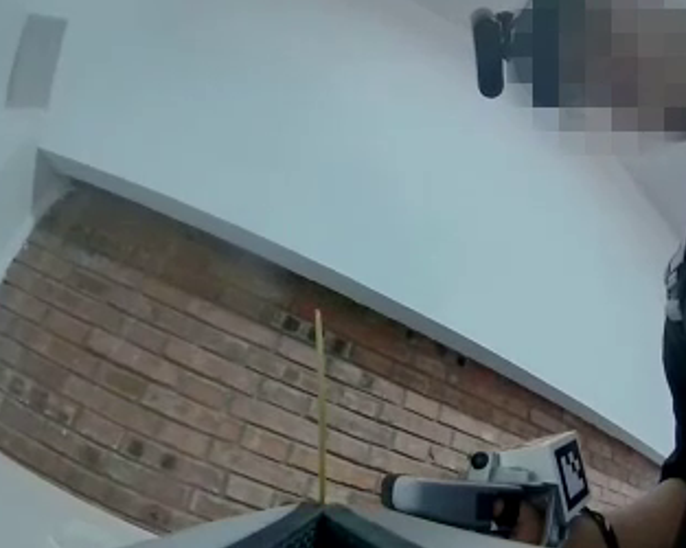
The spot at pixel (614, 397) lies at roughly 962 mm from the camera.
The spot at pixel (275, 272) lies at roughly 846 mm from the camera.
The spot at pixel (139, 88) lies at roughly 764 mm from the camera.
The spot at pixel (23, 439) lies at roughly 470 mm from the camera.
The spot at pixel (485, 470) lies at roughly 252 mm from the camera.
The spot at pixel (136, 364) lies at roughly 635 mm from the camera.
